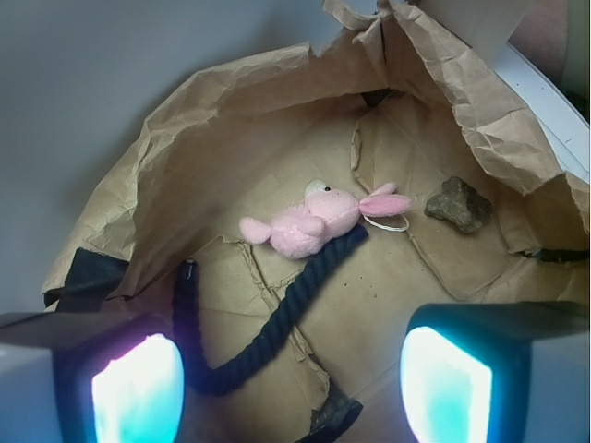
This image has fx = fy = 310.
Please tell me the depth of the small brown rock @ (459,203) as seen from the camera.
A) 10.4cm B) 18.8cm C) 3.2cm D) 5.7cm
B) 18.8cm
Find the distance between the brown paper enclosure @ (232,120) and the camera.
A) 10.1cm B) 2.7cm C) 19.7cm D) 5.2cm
C) 19.7cm
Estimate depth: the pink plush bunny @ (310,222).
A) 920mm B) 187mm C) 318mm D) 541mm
B) 187mm
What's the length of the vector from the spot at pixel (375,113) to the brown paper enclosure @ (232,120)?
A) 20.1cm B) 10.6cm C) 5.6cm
B) 10.6cm
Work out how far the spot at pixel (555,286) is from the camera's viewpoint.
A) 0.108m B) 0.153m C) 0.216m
B) 0.153m
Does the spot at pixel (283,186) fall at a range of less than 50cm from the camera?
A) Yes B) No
A) Yes
